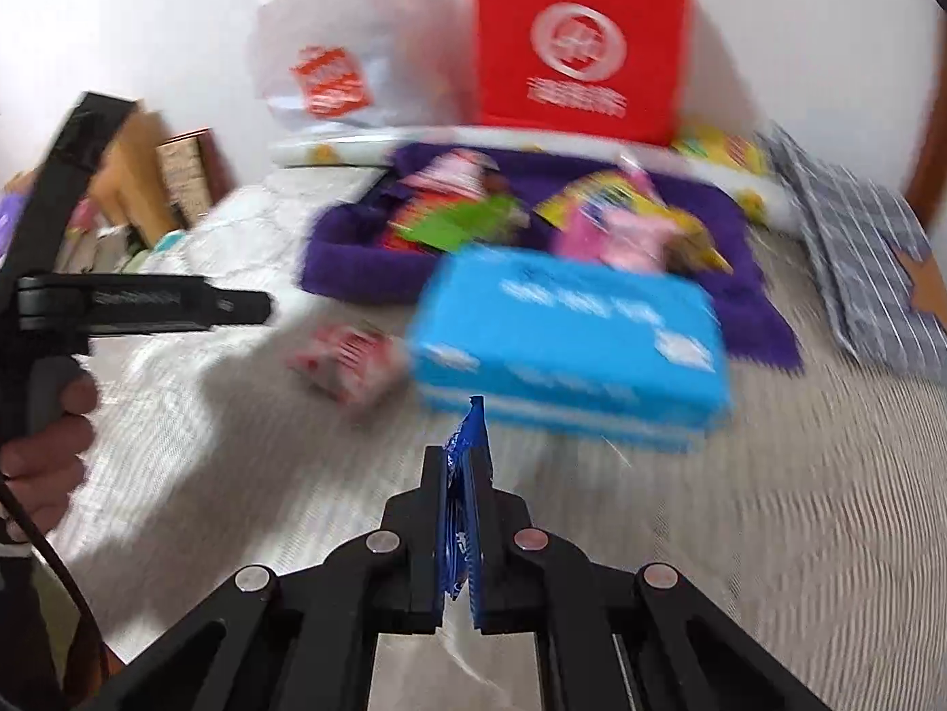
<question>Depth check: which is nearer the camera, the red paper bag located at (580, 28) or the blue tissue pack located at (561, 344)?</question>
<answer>The blue tissue pack</answer>
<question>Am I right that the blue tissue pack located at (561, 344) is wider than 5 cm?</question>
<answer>Yes</answer>
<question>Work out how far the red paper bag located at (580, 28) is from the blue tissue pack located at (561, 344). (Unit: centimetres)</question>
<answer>36.0 cm</answer>
